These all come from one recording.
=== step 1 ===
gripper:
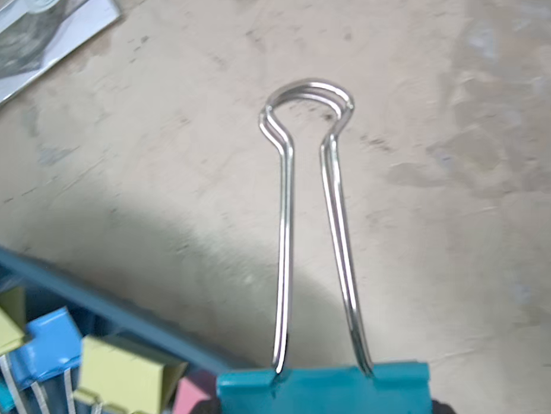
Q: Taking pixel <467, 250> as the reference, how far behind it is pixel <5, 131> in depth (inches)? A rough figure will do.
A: 5
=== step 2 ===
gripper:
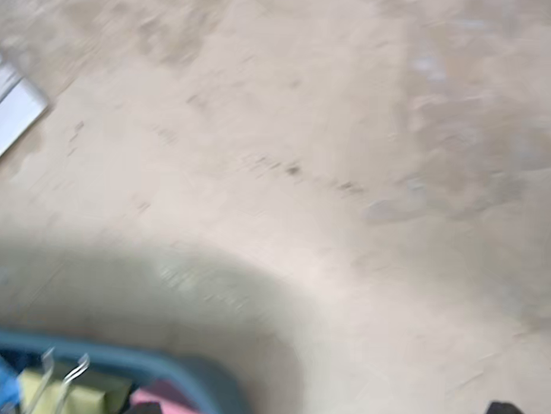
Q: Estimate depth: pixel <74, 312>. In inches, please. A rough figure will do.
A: 10
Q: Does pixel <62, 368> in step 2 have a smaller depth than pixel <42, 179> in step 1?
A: Yes.
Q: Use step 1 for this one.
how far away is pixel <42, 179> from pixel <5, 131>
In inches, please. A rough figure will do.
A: 2
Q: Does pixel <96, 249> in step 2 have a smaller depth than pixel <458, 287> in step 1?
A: No.
